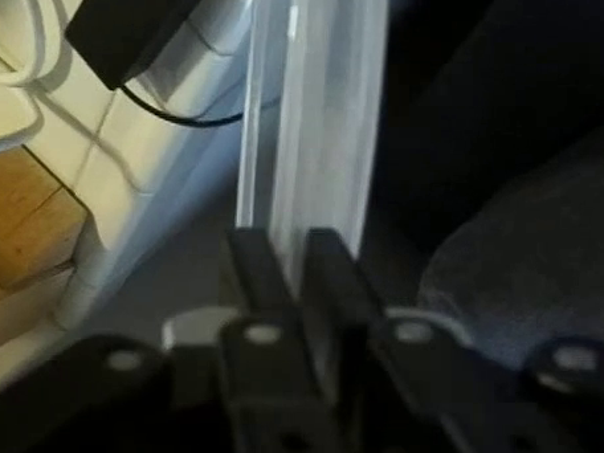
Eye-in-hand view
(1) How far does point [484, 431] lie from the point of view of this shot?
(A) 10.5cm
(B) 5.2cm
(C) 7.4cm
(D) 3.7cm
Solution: (A) 10.5cm
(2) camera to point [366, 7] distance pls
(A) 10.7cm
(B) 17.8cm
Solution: (B) 17.8cm
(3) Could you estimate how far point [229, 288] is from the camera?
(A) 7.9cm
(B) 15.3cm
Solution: (B) 15.3cm
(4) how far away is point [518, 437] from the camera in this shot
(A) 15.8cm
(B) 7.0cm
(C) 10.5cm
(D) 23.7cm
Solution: (C) 10.5cm
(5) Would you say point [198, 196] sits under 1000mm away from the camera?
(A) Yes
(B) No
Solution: (A) Yes
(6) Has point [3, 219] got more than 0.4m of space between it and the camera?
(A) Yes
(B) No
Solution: (A) Yes
